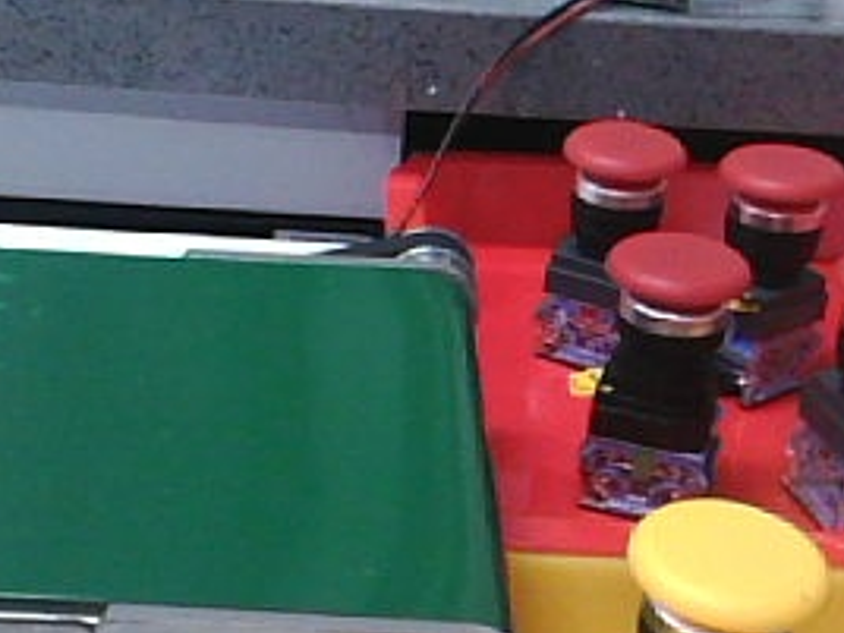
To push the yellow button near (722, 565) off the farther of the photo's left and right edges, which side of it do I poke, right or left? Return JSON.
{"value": "right"}
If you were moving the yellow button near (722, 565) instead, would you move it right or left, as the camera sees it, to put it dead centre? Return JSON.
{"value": "left"}
